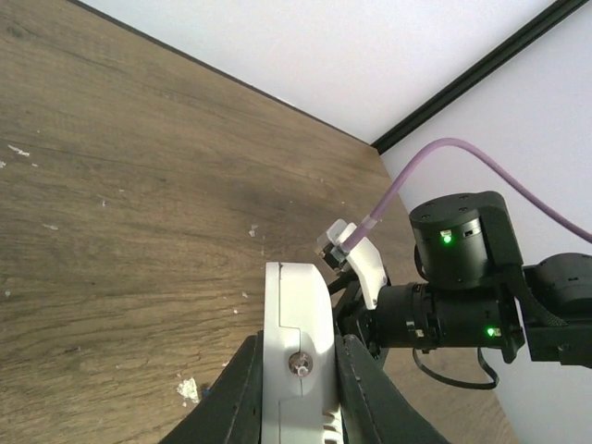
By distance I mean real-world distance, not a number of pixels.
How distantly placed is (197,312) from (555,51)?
2.743 feet

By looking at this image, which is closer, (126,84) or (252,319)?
(252,319)

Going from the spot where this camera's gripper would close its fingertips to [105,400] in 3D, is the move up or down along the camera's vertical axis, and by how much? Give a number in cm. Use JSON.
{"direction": "down", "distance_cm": 8.4}

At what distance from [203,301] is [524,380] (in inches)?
26.51

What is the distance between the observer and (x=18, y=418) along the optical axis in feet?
0.686

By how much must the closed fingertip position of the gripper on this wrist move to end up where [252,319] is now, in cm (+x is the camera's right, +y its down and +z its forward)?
(-4.8, 6.1, 27.1)

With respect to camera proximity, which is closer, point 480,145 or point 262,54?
point 262,54

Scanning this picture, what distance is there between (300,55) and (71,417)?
0.602 m

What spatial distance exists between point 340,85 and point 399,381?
1.809 ft

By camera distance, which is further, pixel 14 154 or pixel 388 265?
pixel 388 265

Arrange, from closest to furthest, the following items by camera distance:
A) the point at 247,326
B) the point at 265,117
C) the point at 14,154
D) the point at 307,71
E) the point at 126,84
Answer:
the point at 14,154 < the point at 247,326 < the point at 126,84 < the point at 265,117 < the point at 307,71

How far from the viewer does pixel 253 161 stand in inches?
20.15

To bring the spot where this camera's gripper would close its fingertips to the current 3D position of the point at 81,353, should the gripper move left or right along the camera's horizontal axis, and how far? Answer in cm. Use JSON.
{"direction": "left", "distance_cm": 15.1}

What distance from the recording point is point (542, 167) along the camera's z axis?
0.709m

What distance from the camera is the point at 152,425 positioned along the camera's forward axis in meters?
0.255

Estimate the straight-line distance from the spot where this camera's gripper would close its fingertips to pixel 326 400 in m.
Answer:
0.030

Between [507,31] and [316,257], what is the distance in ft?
2.137

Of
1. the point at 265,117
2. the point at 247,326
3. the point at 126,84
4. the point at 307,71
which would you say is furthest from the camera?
the point at 307,71

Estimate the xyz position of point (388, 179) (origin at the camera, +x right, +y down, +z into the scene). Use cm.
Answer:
(20.8, -10.7, 85.5)

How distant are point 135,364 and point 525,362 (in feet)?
2.368

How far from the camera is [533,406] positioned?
0.678 m

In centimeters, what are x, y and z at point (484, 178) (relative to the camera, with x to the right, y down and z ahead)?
(39.9, -10.2, 78.0)

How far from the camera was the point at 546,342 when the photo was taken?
248mm

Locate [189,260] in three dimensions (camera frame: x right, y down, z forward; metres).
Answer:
(-0.107, 0.034, 0.350)

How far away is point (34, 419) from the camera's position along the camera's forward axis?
0.214 meters

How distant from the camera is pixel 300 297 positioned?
0.085m

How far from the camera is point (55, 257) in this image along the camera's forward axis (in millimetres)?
267
